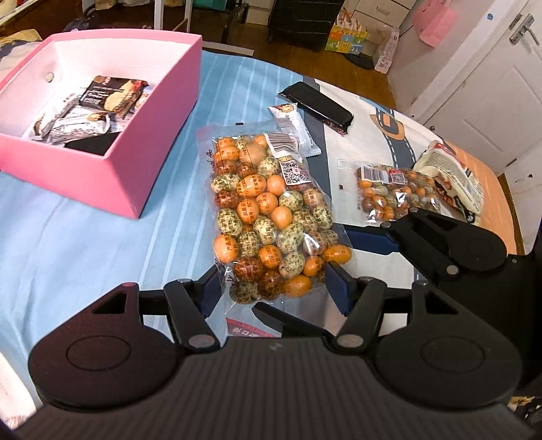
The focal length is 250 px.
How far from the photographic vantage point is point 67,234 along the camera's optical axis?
0.701 ft

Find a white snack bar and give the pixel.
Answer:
[294, 125]

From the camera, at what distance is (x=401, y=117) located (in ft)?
1.571

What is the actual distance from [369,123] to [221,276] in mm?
403

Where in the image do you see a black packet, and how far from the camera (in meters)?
(318,105), 0.384 meters

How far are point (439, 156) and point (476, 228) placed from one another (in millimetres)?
304

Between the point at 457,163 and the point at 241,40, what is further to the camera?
the point at 241,40

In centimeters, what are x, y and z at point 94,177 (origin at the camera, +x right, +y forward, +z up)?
(-15.3, 17.5, 2.7)

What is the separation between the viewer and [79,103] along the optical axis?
276 mm

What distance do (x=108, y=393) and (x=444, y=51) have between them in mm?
1472

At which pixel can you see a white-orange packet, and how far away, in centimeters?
(454, 176), 33.5 centimeters

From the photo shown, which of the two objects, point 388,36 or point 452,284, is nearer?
point 452,284

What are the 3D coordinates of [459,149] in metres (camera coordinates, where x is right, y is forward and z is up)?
(0.459, 0.492, 0.146)

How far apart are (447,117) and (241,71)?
128.2 cm

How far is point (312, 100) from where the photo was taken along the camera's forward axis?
38.8cm

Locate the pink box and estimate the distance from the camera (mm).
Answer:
[101,169], 161 mm

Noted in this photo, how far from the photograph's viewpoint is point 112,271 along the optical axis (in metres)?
0.216

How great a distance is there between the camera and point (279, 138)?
200mm

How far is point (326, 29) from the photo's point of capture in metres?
1.175

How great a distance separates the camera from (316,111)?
0.377 m

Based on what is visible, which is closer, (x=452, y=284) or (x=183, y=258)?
(x=452, y=284)
